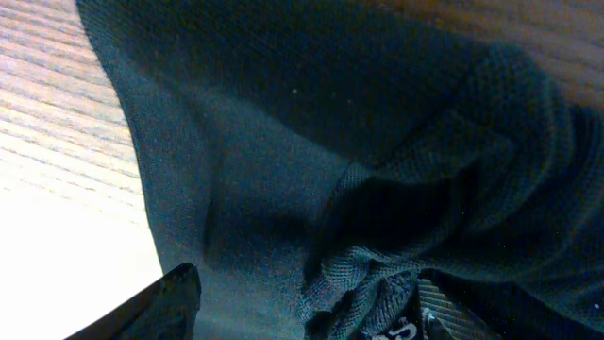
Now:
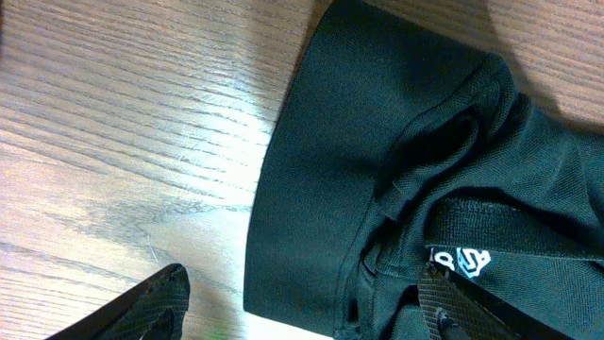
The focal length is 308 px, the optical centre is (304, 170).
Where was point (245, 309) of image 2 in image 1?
out of view
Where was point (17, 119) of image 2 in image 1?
out of view
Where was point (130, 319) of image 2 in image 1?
on the gripper
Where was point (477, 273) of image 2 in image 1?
out of view
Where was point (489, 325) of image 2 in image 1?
on the gripper
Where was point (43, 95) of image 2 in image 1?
out of view
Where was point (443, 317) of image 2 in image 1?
on the gripper
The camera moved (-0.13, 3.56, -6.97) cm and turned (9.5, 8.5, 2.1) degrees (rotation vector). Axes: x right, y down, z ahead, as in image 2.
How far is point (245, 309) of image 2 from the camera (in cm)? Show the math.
In image 1: out of view, so can't triangulate
Depth ~ 20.2 cm
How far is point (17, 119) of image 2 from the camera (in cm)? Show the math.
In image 1: out of view, so can't triangulate
Depth ~ 15.9 cm
